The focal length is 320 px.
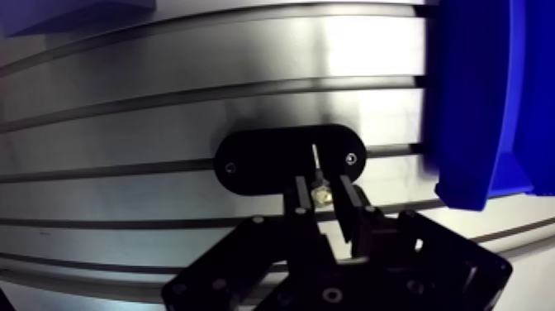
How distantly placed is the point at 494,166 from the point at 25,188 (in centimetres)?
36.8

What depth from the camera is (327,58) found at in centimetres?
19.5

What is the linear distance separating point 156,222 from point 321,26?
7.74 inches

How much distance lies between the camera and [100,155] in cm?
22.4

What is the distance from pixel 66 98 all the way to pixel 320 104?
19.0 cm

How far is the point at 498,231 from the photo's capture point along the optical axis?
24.6 cm

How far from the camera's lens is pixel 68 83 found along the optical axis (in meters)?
0.202

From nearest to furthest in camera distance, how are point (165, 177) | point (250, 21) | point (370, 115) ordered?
point (250, 21), point (370, 115), point (165, 177)

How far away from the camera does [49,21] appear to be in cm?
12.3

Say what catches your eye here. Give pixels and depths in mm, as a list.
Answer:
- slotted counter [165, 100]: 214 mm
- blue bin [479, 100]: 150 mm
- black oval plate [256, 161]: 211 mm

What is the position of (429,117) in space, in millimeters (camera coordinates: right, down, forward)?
(119, -30, 208)

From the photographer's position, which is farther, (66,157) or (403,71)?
(66,157)

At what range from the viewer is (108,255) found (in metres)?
0.261

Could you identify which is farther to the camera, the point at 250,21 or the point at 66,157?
the point at 66,157

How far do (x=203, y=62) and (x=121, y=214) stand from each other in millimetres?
142

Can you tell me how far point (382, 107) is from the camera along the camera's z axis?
8.13 inches

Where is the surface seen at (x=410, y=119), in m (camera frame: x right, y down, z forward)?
(0.104, -0.028, 0.209)

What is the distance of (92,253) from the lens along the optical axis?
10.28 inches
